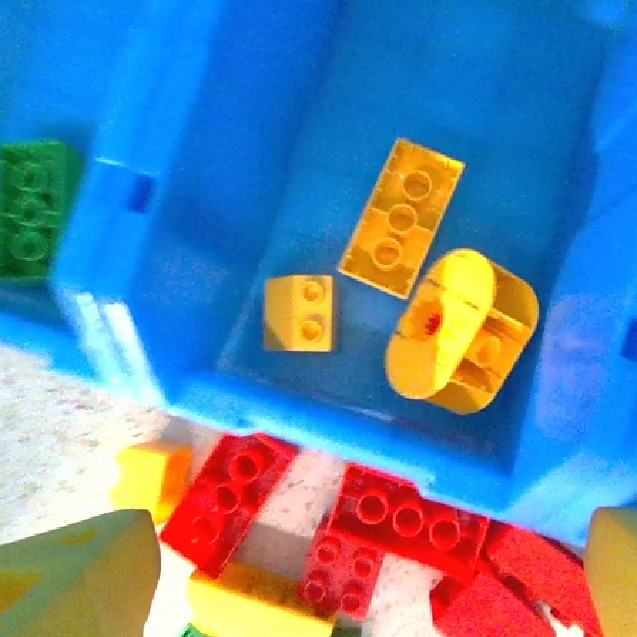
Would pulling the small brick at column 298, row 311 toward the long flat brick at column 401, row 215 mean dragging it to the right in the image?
yes
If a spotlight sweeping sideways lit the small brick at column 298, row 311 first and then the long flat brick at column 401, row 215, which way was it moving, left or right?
right
